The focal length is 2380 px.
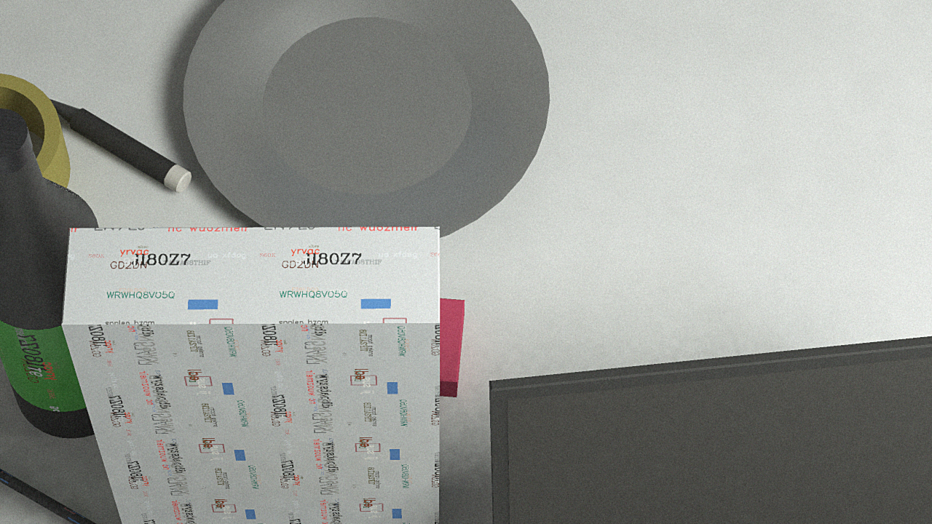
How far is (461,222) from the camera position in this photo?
1.53 metres

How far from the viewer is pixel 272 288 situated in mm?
1182

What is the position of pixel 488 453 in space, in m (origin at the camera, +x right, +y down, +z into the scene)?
(0.014, 0.119, 1.477)

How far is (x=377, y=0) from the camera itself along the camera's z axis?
1.63 metres

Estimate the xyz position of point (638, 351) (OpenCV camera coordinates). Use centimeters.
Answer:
(10.9, 5.7, 151.2)

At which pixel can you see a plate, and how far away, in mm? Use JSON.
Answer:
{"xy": [366, 109], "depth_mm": 1591}

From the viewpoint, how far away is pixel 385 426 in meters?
1.28

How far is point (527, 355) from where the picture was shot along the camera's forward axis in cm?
151.0

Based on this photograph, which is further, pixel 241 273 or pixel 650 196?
pixel 650 196

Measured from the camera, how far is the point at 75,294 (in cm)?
118.0

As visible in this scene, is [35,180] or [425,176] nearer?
[35,180]

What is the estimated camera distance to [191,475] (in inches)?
52.70

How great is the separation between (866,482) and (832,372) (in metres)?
0.10

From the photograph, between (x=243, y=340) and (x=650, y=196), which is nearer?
(x=243, y=340)

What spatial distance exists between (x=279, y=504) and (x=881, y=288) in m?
0.43

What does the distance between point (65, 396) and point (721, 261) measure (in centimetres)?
43.1

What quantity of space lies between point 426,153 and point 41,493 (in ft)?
1.11

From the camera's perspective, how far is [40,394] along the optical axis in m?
1.43
